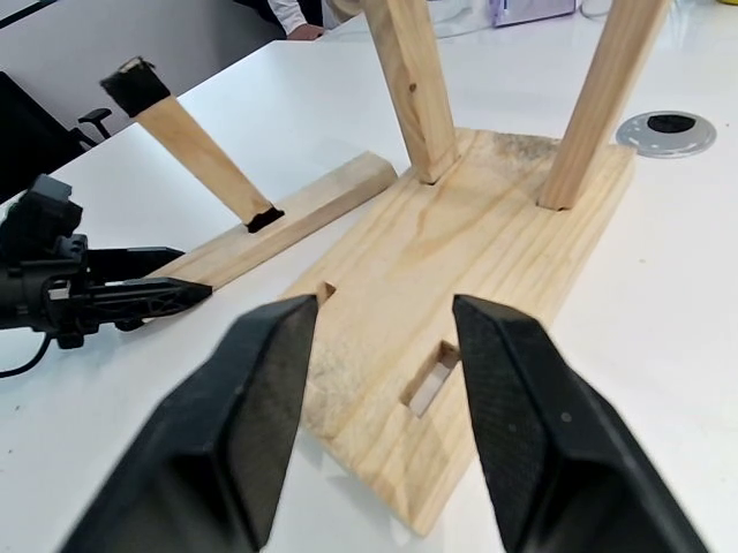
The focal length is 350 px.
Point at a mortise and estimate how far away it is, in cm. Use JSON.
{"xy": [423, 386], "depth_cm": 15.9}
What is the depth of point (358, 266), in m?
0.212
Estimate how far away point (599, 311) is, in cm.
17.7
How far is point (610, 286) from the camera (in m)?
0.184
